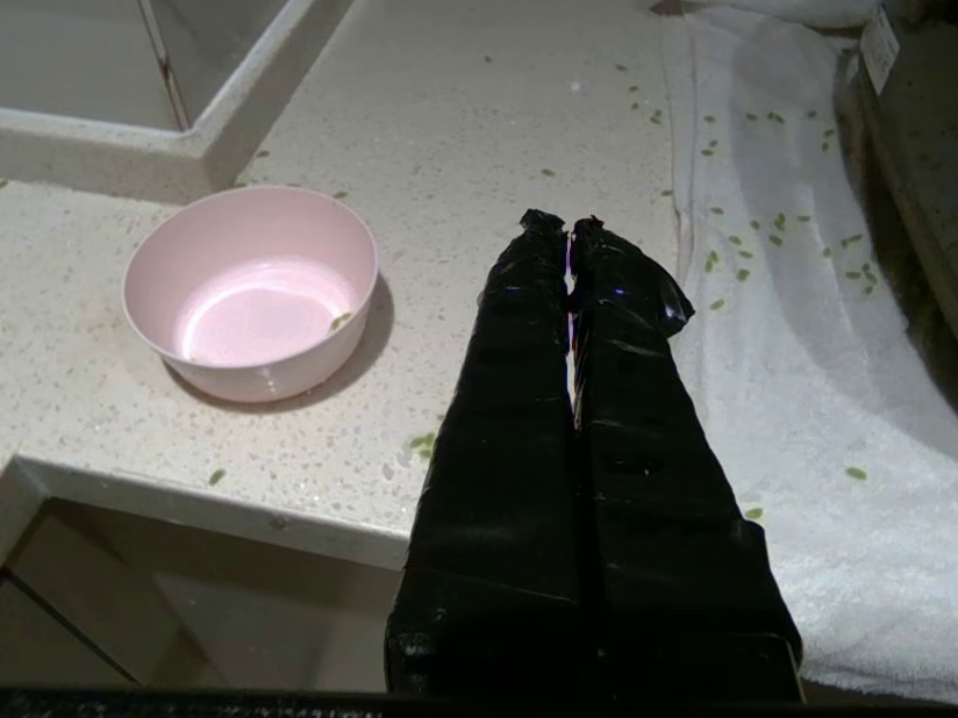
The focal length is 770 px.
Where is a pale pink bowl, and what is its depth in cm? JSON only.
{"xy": [250, 278], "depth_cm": 41.7}
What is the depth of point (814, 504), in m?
0.347
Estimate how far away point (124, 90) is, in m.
0.423
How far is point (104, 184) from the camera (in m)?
0.457
